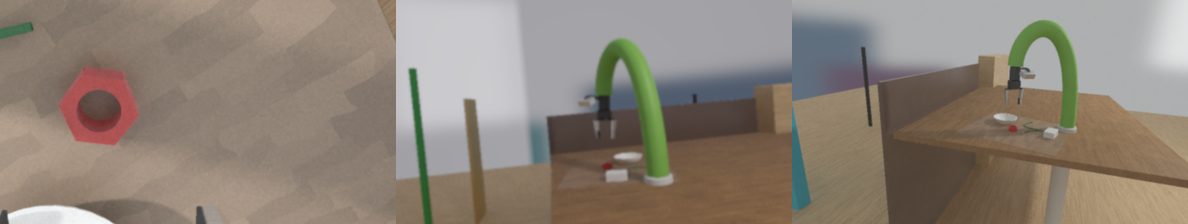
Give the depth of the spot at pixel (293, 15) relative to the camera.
about 27.0 centimetres

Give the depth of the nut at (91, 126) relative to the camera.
about 25.6 centimetres

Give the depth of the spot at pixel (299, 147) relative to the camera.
about 29.7 centimetres

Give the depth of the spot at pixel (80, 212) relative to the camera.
about 25.3 centimetres

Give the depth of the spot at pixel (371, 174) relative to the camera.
about 31.1 centimetres

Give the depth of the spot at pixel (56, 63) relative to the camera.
about 25.5 centimetres

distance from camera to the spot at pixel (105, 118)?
about 27.0 centimetres

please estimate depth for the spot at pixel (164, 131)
about 27.9 centimetres

